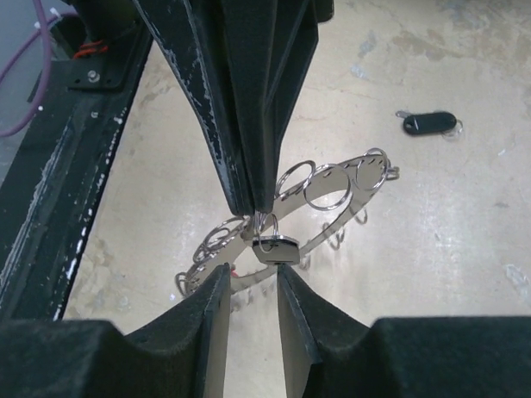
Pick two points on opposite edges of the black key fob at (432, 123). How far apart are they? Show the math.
Real size ≈ 4.8 cm
Opposite edges: (403, 126), (456, 121)
Size in the image = √((456 − 403)² + (126 − 121)²) = 53 px
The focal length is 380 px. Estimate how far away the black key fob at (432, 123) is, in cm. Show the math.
Depth = focal length × real size ÷ size in the image = 380 × 4.8 ÷ 53 = 34.4 cm
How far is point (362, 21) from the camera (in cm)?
43.1
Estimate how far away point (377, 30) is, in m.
0.42
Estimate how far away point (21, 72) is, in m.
0.46
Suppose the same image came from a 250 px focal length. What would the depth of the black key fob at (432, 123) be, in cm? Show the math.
Depth = focal length × real size ÷ size in the image = 250 × 4.8 ÷ 53 = 22.6 cm
